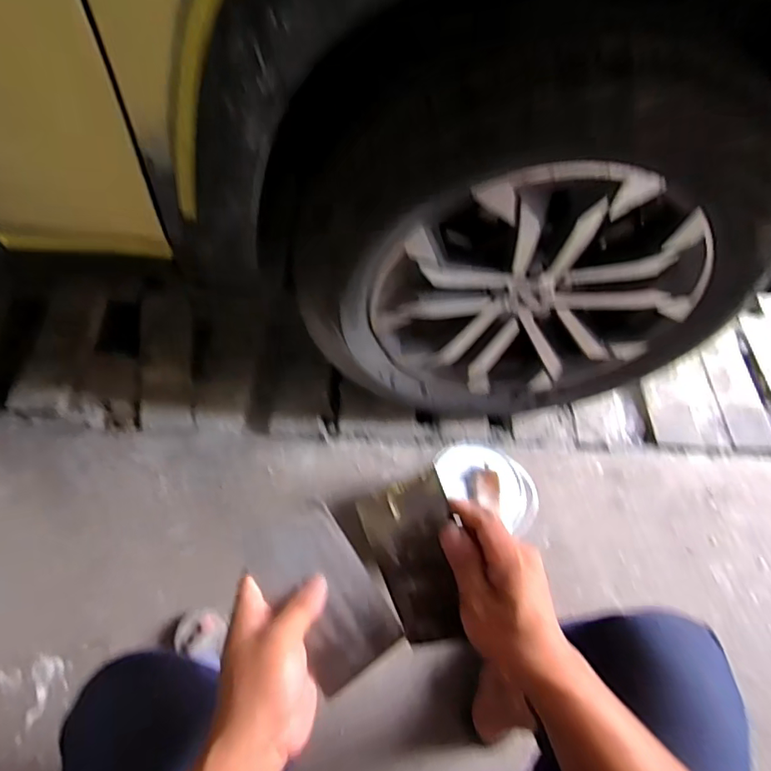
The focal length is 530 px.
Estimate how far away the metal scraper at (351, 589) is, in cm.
40.4
